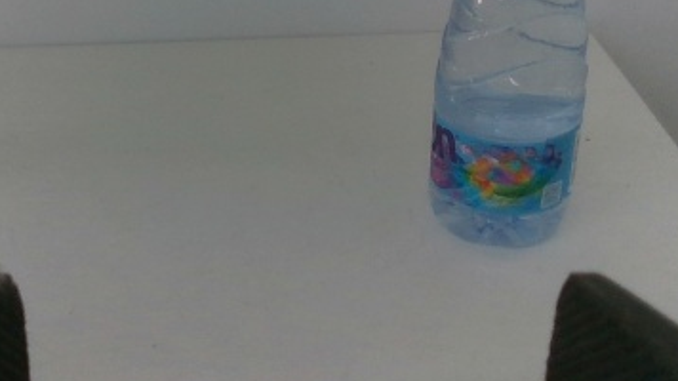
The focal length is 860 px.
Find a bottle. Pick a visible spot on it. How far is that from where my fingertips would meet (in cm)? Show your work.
Where the fingertips would meet: pixel (289, 336), depth ≈ 11.9 cm
Bottle: pixel (515, 40), depth ≈ 35.7 cm
Ahead = object depth - fingertip depth = 35.7 - 11.9 = 23.8 cm
Right of the fingertips ≈ 10.6 cm
Down from the fingertips ≈ -5.9 cm
Total distance = √(ahead² + right² + down²) = √(23.8² + 10.6² + (-5.9)²) = 26.7 cm
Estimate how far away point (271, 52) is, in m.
0.63
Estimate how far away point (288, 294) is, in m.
0.39
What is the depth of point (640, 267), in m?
0.40
